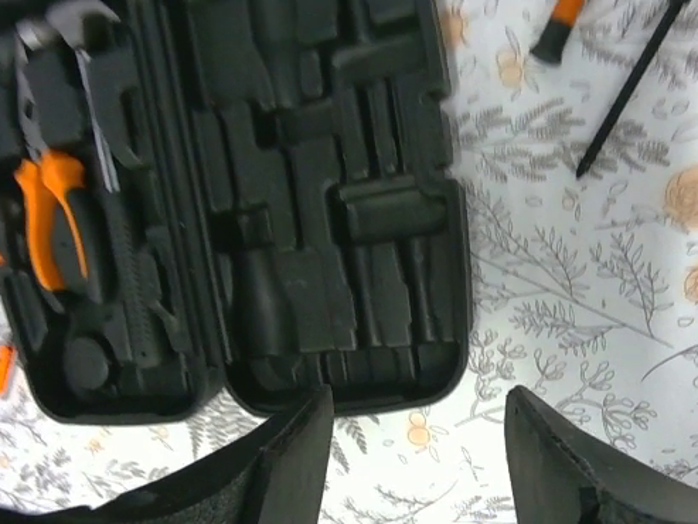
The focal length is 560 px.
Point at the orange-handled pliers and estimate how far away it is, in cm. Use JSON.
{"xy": [48, 174], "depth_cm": 32.3}
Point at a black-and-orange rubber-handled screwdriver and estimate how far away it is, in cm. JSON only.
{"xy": [551, 43], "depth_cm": 24.6}
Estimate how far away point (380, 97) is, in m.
0.26
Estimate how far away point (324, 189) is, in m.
0.28
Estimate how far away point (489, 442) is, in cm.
30.1
